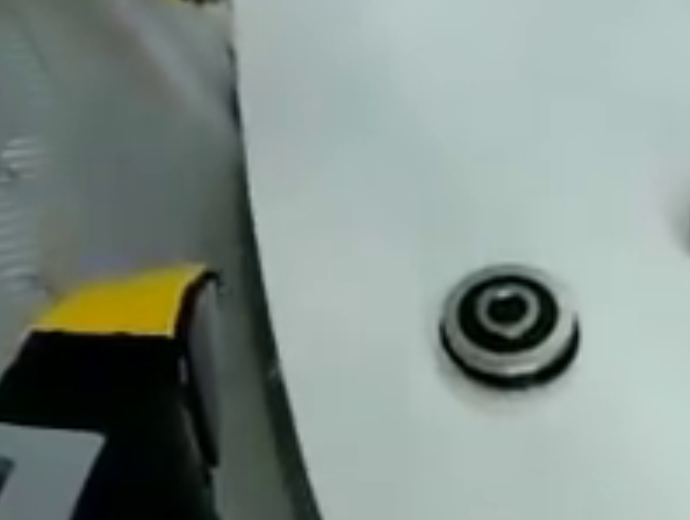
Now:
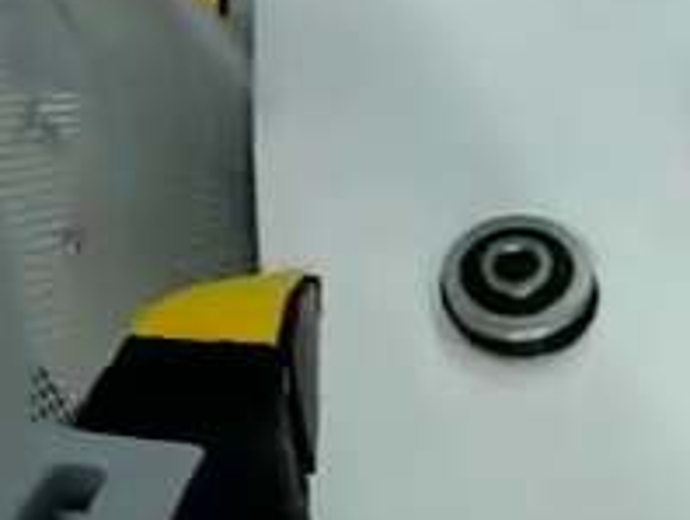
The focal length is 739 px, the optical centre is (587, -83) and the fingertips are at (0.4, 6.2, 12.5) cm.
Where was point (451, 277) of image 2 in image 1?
[449, 320]
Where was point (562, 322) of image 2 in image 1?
[549, 358]
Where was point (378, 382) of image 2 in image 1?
[383, 413]
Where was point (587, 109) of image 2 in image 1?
[554, 160]
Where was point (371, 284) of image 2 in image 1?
[371, 328]
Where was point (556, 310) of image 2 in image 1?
[544, 347]
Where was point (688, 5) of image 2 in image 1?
[642, 56]
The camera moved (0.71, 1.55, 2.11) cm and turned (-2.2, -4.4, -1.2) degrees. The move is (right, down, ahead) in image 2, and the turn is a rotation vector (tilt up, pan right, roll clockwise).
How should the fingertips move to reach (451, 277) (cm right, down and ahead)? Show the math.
Match in image 1: (449, 320)
Lens distortion: too large to triangulate
Depth: about 18.4 cm
Right of the camera: about -3.7 cm
Down from the camera: about 9.9 cm
Offset = (right, down, depth) - fingertips = (-3.7, 9.9, 18.4) - (0.4, 6.2, 12.5) = (-4.1, 3.7, 5.9) cm
Between the fingers? no
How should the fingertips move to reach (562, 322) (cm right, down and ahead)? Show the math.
Match in image 1: (549, 358)
Lens distortion: too large to triangulate
Depth: about 17.3 cm
Right of the camera: about -0.6 cm
Down from the camera: about 10.6 cm
Offset = (right, down, depth) - fingertips = (-0.6, 10.6, 17.3) - (0.4, 6.2, 12.5) = (-1.0, 4.4, 4.8) cm
Between the fingers? no
